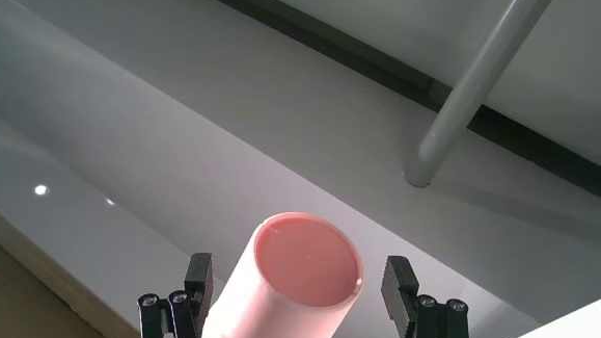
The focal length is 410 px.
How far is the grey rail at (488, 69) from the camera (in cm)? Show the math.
Physical size ≈ 4.4 cm
Endpoints: (473, 59), (500, 77)
Apparent size = √((500 - 473)² + (77 - 59)²) = 32 px
Depth = focal length · physical size / apparent size = 410 · 4.4 / 32 = 56.4 cm
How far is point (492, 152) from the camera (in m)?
0.83
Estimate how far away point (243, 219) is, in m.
0.88
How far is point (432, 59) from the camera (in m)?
0.82
